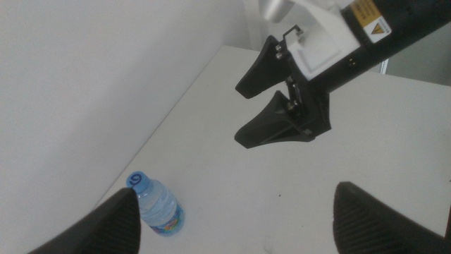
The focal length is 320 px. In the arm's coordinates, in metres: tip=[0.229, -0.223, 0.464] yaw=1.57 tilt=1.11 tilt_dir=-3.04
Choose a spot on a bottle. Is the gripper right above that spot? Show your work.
Bottle: at (156, 210)
Going straight down, the gripper lands: below the image
Gap right in the image: about -0.190 m
Gap up in the image: about 0.183 m
Image right, in the arm's axes = (cos(yaw), sin(yaw)) = (cos(1.57), sin(1.57)) = (0.001, 1.000)
Image up, in the arm's axes = (-sin(yaw), cos(yaw)) = (-1.000, 0.001)
Move = gap right * image right + gap up * image up = -0.190 * (0.001, 1.000) + 0.183 * (-1.000, 0.001) = (-0.183, -0.190) m
Goal = tip + move = (0.229, -0.223) + (-0.183, -0.190) = (0.046, -0.413) m
Distance to move = sqrt((-0.183)^2 + (-0.190)^2) = 0.264 m
Lined up (within 0.02 m)? 0.264 >= 0.02, so no
